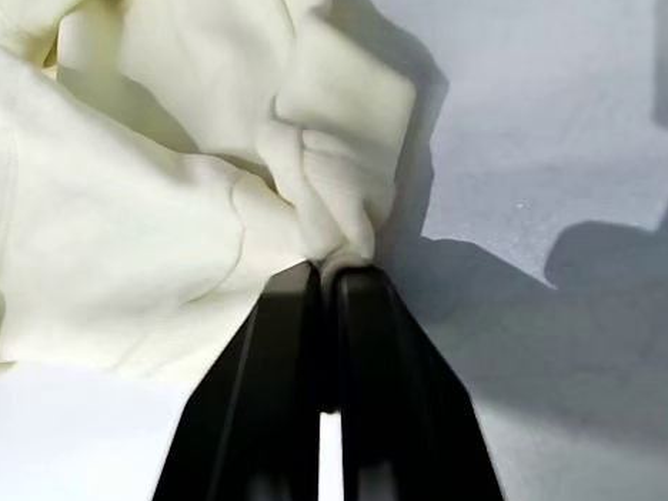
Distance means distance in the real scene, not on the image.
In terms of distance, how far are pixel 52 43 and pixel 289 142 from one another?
13.7cm

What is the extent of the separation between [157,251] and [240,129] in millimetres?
44

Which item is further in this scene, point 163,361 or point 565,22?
point 163,361

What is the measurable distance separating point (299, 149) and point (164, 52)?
0.256ft

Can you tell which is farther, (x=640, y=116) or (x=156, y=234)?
(x=156, y=234)

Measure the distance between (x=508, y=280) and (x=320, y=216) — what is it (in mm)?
40

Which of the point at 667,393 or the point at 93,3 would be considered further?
the point at 93,3

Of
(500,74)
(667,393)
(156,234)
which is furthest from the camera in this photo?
(156,234)

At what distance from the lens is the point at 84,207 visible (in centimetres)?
14.2

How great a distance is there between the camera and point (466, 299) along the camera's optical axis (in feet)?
0.290

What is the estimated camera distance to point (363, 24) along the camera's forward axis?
0.111 metres

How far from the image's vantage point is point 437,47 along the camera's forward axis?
9.8 centimetres

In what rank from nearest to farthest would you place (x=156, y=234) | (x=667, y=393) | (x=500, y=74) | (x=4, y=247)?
(x=667, y=393)
(x=500, y=74)
(x=156, y=234)
(x=4, y=247)

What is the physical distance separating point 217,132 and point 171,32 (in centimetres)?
4.5

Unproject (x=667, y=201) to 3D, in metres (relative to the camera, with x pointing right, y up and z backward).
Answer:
(0.056, 0.008, -0.069)

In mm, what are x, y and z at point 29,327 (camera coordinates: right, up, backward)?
(-102, -26, -151)

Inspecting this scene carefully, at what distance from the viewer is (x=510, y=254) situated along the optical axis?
3.31 inches

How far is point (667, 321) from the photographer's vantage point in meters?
0.068

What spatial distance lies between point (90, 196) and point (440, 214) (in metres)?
0.109

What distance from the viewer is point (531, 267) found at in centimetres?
8.2

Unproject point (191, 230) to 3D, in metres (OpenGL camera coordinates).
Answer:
(-0.037, 0.005, -0.116)

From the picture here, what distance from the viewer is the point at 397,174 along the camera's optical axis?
0.330 feet

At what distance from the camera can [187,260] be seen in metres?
0.122
